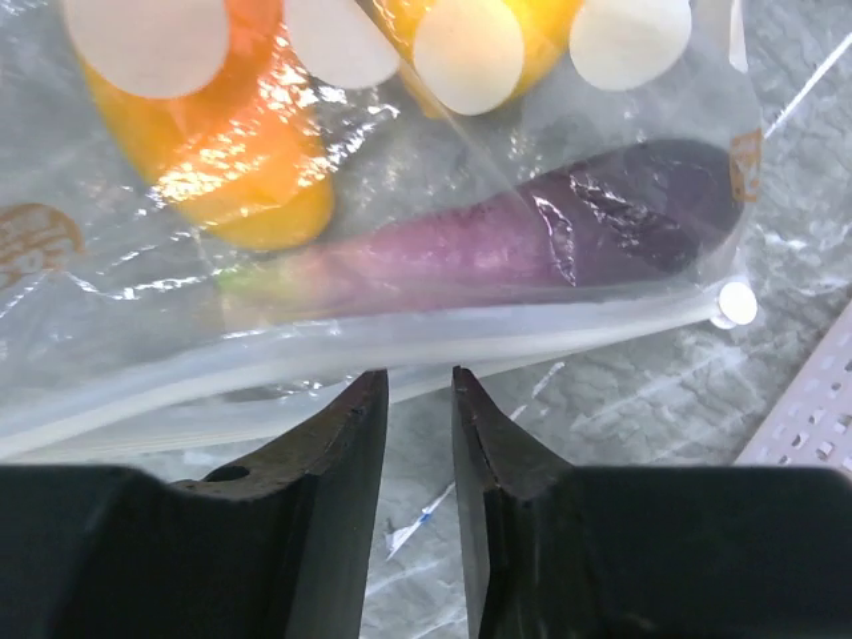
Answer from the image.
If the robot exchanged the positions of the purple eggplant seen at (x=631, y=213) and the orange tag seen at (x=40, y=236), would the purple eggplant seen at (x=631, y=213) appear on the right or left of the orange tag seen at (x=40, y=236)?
left
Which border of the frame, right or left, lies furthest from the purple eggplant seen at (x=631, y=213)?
left
